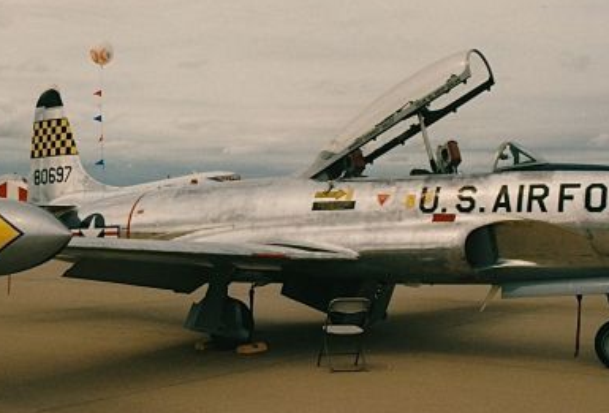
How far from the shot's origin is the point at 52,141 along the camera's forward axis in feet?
44.3

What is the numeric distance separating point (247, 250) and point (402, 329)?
3507mm

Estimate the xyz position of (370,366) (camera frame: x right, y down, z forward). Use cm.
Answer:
(67, 161, 791)

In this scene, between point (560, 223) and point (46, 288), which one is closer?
point (560, 223)

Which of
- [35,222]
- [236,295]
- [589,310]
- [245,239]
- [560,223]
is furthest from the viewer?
[236,295]

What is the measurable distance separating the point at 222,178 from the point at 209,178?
0.40 metres

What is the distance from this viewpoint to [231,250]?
7.90 m

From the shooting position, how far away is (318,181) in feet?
30.3

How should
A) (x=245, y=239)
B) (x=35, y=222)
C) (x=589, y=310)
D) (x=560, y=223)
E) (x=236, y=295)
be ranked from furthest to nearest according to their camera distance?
(x=236, y=295)
(x=589, y=310)
(x=245, y=239)
(x=560, y=223)
(x=35, y=222)

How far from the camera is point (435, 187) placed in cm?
832

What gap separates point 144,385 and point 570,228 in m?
4.26

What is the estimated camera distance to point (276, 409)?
6112 mm

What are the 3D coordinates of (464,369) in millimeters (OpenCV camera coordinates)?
(1574, 1604, 7743)

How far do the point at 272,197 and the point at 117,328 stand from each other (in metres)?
3.23

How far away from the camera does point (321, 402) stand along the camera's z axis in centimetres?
631

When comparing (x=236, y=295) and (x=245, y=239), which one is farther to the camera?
(x=236, y=295)

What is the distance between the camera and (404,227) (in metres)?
8.25

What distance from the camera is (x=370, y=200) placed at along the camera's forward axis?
28.2 ft

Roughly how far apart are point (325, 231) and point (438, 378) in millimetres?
2209

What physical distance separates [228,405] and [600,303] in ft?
34.4

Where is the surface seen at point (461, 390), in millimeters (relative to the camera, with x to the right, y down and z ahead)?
(1347, 1578, 6764)

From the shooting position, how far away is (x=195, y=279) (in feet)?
29.8

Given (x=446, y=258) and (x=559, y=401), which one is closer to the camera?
(x=559, y=401)
